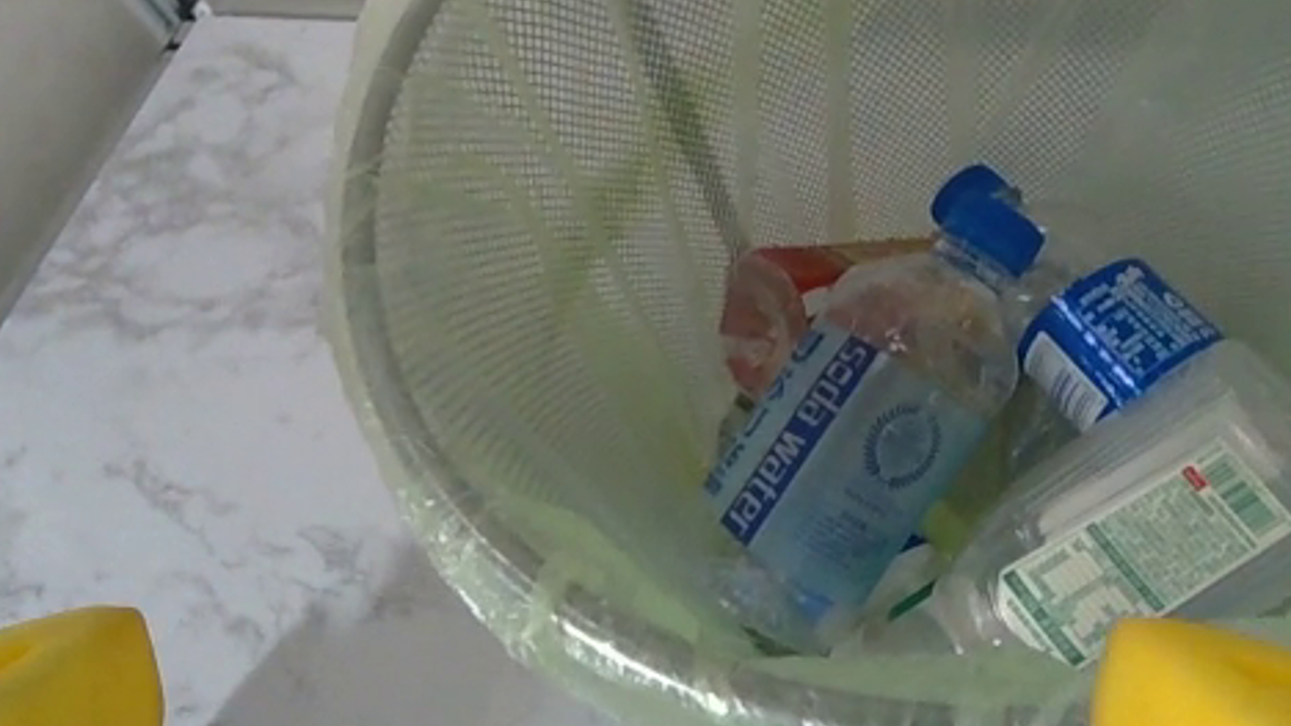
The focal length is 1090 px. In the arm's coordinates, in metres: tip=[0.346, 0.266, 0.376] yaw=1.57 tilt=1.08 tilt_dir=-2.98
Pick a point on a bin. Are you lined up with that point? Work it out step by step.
Bin: pixel (539, 133)
Going straight down, the gripper lands: below the picture
Error right in the picture: about -0.066 m
Error up in the picture: about 0.186 m
Picture right, in the arm's axes = (cos(yaw), sin(yaw)) = (cos(1.57), sin(1.57)) = (0.001, 1.000)
Picture up, in the arm's axes = (-sin(yaw), cos(yaw)) = (-1.000, 0.001)
Move = error right * picture right + error up * picture up = -0.066 * (0.001, 1.000) + 0.186 * (-1.000, 0.001) = (-0.186, -0.066) m
Goal = tip + move = (0.346, 0.266) + (-0.186, -0.066) = (0.160, 0.200) m
Distance to move = sqrt((-0.186)^2 + (-0.066)^2) = 0.197 m
Lined up (within 0.02 m)? 0.197 >= 0.02, so no
